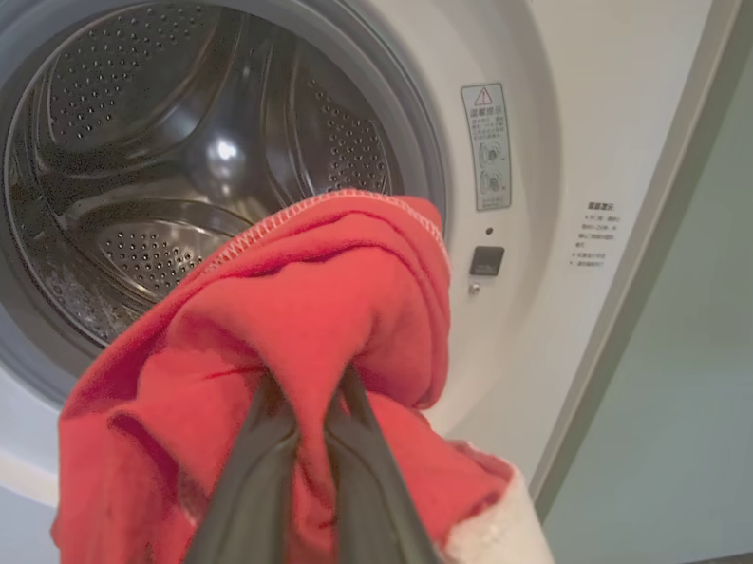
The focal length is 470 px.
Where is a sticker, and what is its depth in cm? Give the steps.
Location: (484, 95)
Opposite edges: (481, 84), (497, 208)
Size in the image = sqrt((497 - 481)^2 + (208 - 84)^2) = 125 px
True size ≈ 8.0 cm
Depth = focal length * true size / size in the image = 470 * 8.0 / 125 = 30.1 cm
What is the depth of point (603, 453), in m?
0.440
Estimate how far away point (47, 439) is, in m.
0.363
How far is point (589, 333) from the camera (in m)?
0.359
